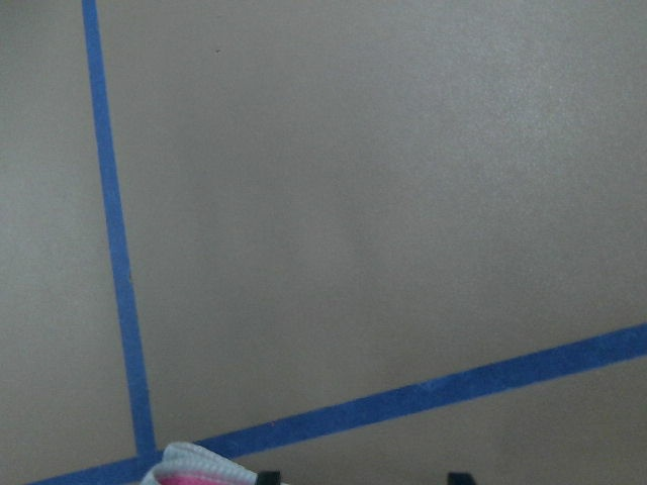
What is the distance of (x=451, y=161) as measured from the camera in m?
0.19

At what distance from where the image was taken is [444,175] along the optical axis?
191 millimetres

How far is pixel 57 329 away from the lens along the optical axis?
0.764 ft

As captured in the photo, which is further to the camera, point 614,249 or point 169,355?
point 169,355

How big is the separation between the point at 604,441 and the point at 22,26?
1.240 ft

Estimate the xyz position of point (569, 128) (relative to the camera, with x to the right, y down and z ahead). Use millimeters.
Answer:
(95, -43, 180)

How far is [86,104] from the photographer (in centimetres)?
26.3

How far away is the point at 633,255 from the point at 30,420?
10.68 inches

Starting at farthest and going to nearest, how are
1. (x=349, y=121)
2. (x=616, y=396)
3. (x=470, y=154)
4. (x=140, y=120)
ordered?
(x=140, y=120) → (x=349, y=121) → (x=470, y=154) → (x=616, y=396)

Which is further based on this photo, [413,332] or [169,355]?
[169,355]

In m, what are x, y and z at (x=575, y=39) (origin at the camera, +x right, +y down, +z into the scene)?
(0.102, -0.081, 0.187)

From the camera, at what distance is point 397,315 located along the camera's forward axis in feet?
0.60

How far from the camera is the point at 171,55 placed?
0.25 metres

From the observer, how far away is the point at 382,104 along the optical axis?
0.21m

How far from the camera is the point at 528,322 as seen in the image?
0.17 metres

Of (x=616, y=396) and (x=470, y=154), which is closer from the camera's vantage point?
(x=616, y=396)

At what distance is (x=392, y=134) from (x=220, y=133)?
0.281 ft

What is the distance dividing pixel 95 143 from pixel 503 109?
0.21m

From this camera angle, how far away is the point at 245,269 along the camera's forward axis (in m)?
0.21

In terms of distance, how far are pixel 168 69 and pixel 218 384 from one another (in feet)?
0.55

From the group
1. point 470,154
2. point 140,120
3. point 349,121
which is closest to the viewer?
point 470,154

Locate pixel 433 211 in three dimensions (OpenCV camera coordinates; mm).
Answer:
(44, -12, 189)

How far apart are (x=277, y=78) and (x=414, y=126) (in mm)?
74
